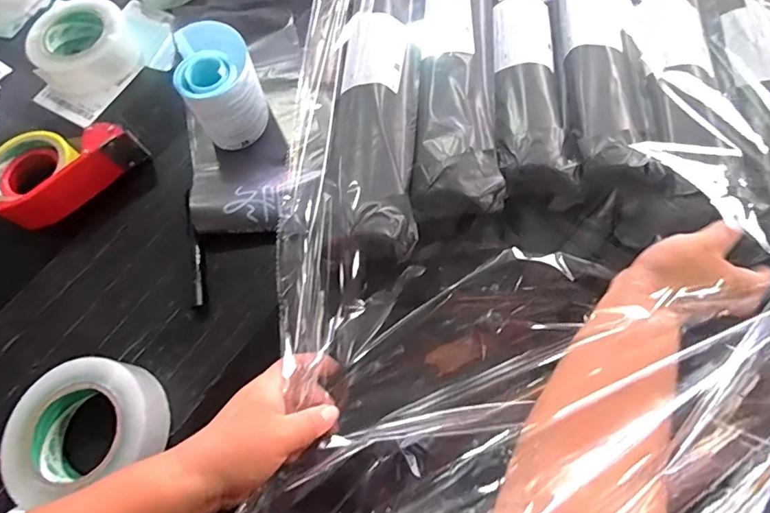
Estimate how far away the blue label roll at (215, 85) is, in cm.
57.1
